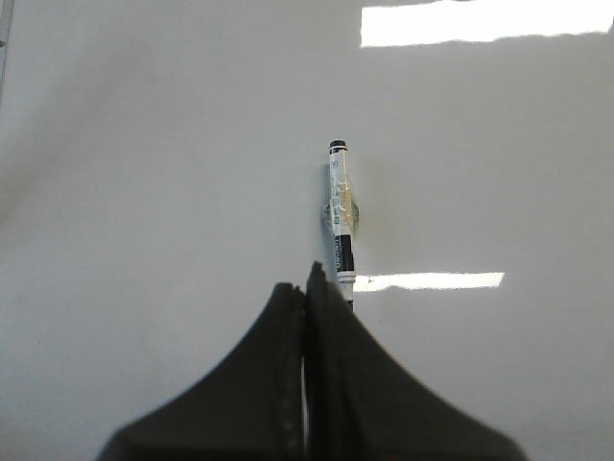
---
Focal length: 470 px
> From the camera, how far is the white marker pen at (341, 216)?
369 millimeters
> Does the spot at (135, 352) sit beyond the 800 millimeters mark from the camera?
no
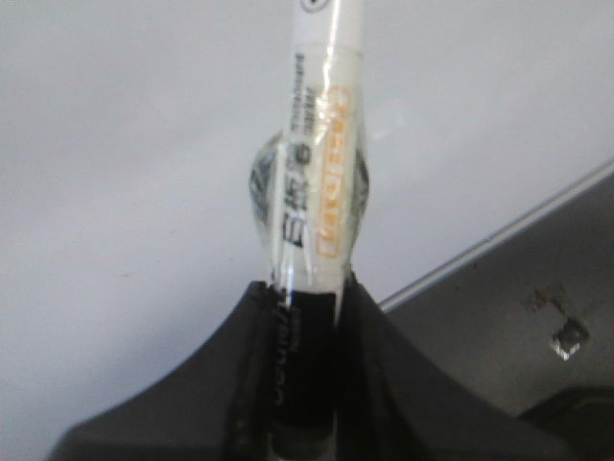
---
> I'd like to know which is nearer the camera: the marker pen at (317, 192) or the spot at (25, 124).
the marker pen at (317, 192)
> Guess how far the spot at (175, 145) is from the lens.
301 millimeters
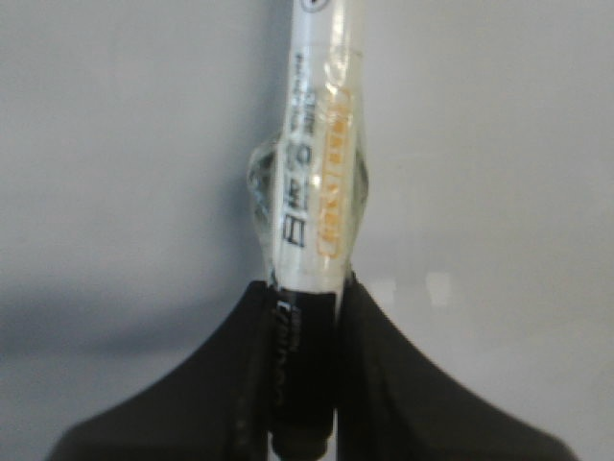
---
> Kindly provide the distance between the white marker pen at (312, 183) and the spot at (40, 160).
74 millimeters
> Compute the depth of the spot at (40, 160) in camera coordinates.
124 millimeters
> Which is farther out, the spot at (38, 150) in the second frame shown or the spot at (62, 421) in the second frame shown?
the spot at (62, 421) in the second frame shown
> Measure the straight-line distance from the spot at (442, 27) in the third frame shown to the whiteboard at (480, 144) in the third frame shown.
39 millimeters
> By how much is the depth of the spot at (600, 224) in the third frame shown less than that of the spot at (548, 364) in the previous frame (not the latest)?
862 millimeters
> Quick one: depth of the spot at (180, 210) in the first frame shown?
390 millimeters
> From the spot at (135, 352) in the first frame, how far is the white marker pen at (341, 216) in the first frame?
189 millimeters
